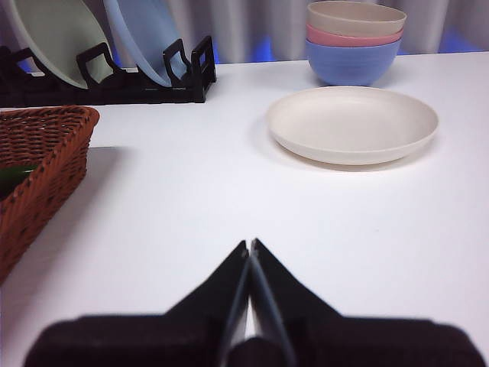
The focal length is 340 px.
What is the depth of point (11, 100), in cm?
59.6
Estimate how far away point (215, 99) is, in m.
0.580
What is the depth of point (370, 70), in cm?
52.5
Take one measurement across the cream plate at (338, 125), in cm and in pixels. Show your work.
Physical span ~ 18.9 cm
Edge pixels: (269, 125), (437, 125)
Apparent span = 437 - 269 = 168 px
